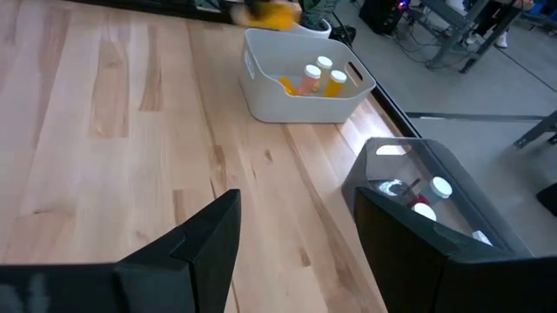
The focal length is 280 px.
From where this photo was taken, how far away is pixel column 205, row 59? Close to 19.3 inches.
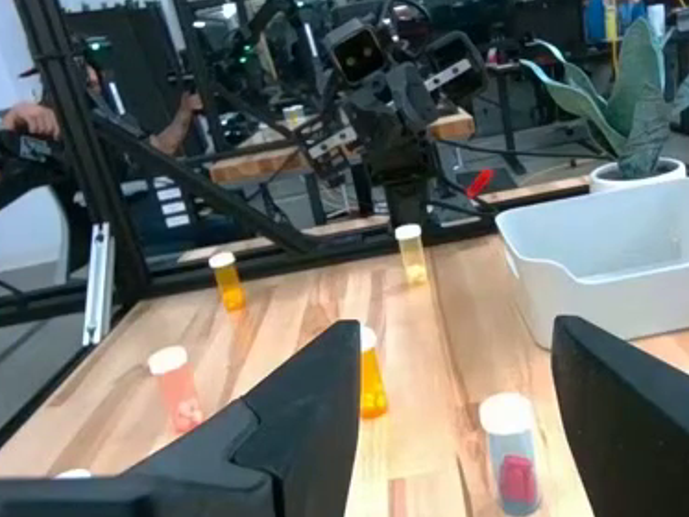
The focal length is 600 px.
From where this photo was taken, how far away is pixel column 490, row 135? Close to 149.4 inches.
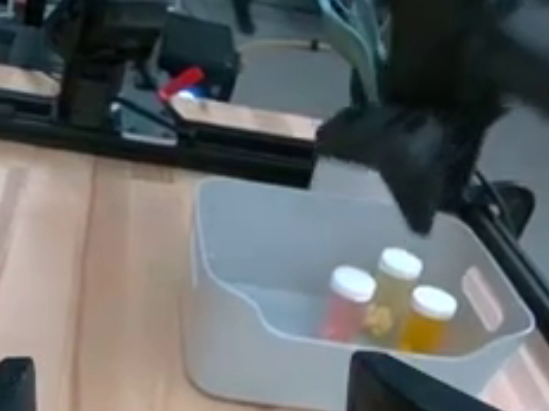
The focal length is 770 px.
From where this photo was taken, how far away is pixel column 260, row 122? Close to 33.0 inches.
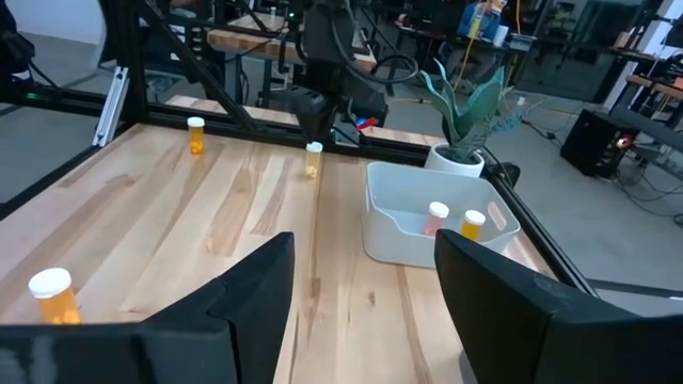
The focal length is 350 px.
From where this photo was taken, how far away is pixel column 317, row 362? Close to 12.7 inches.
